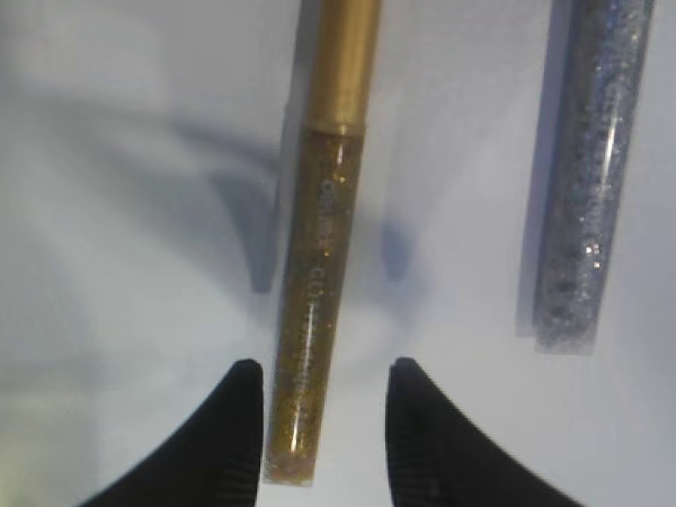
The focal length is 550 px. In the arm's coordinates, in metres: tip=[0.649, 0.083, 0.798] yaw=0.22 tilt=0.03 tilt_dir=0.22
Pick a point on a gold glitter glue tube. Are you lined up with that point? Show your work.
Gold glitter glue tube: pixel (331, 145)
Going straight down, the gripper lands at: (322, 354)
Offset right in the image ~ 0.001 m
Offset up in the image ~ 0.052 m
Image right, in the arm's axes = (cos(yaw), sin(yaw)) = (cos(0.22), sin(0.22)) = (0.976, 0.218)
Image up, in the arm's axes = (-sin(yaw), cos(yaw)) = (-0.218, 0.976)
Move = offset right * image right + offset up * image up = 0.001 * (0.976, 0.218) + 0.052 * (-0.218, 0.976) = (-0.010, 0.051) m
Goal = tip + move = (0.649, 0.083) + (-0.010, 0.051) = (0.639, 0.134) m
Distance to move = sqrt((-0.010)**2 + 0.051**2) = 0.052 m
Lined up (within 0.02 m)? 0.052 >= 0.02, so no
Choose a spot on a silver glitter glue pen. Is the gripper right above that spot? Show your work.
Silver glitter glue pen: pixel (610, 28)
Going straight down, the gripper lands at: (322, 354)
Offset right in the image ~ 0.060 m
Offset up in the image ~ 0.075 m
Image right, in the arm's axes = (cos(yaw), sin(yaw)) = (cos(0.22), sin(0.22)) = (0.976, 0.218)
Image up, in the arm's axes = (-sin(yaw), cos(yaw)) = (-0.218, 0.976)
Move = offset right * image right + offset up * image up = 0.060 * (0.976, 0.218) + 0.075 * (-0.218, 0.976) = (0.042, 0.086) m
Goal = tip + move = (0.649, 0.083) + (0.042, 0.086) = (0.691, 0.169) m
Distance to move = sqrt(0.042**2 + 0.086**2) = 0.096 m
Lined up (within 0.02 m)? 0.096 >= 0.02, so no
